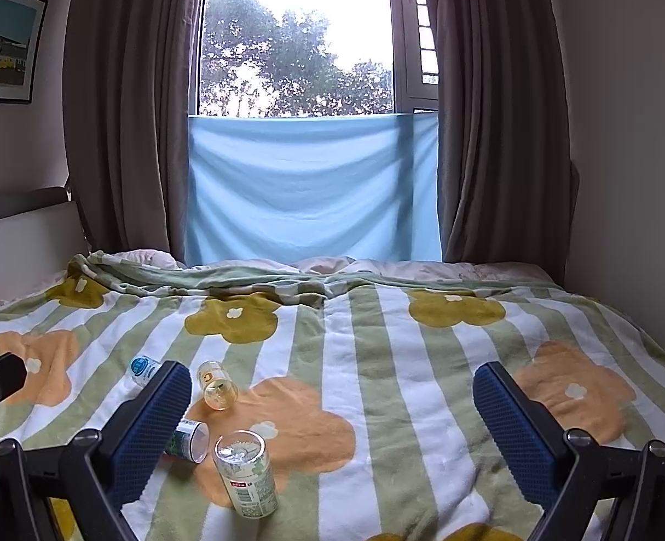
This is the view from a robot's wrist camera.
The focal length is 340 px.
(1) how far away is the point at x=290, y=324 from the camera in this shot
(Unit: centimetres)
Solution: 79.6 centimetres, roughly.
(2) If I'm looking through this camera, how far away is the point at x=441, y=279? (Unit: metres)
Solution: 1.051 metres.
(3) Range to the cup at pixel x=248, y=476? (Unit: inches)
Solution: Estimated at 12.0 inches.
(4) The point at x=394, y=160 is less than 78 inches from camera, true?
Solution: Yes
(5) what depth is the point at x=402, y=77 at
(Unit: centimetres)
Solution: Its depth is about 121.3 centimetres.
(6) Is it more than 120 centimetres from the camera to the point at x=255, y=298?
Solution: No
